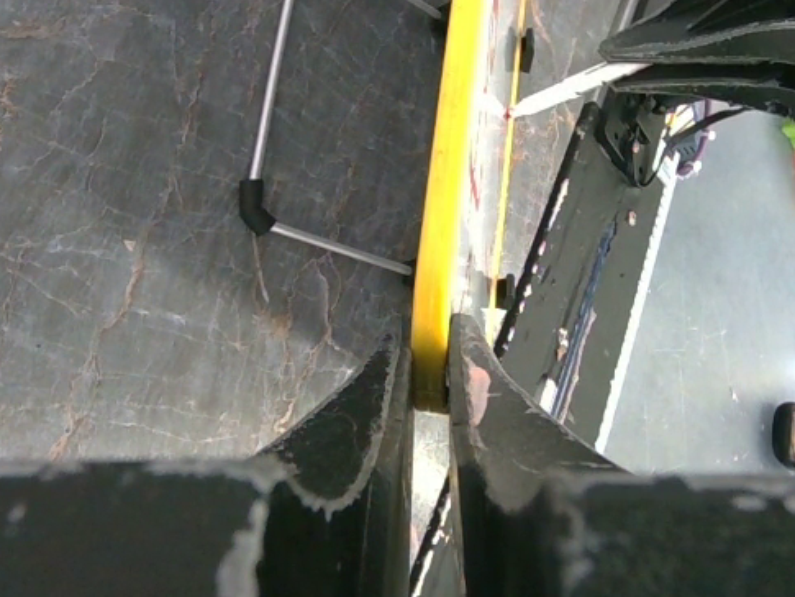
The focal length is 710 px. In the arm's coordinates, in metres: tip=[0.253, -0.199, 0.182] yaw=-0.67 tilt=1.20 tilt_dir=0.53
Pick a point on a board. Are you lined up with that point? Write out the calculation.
Board: pixel (472, 132)
Going straight down, the gripper lands at: (130, 349)
Error right in the picture ≈ -0.008 m (measured parallel to the ground, though from here the point appears right of the landing spot)
Error up in the picture ≈ 0.036 m
Picture right, in the arm's axes = (cos(yaw), sin(yaw)) = (cos(-0.67), sin(-0.67)) = (0.784, -0.621)
Picture up, in the arm's axes = (-sin(yaw), cos(yaw)) = (0.621, 0.784)
Move = error right * picture right + error up * picture up = -0.008 * (0.784, -0.621) + 0.036 * (0.621, 0.784) = (0.016, 0.033) m
New position = tip + move = (0.253, -0.199) + (0.016, 0.033) = (0.269, -0.166) m
Distance to move = sqrt(0.016^2 + 0.033^2) = 0.037 m
Lined up (within 0.02 m)? 0.037 >= 0.02, so no
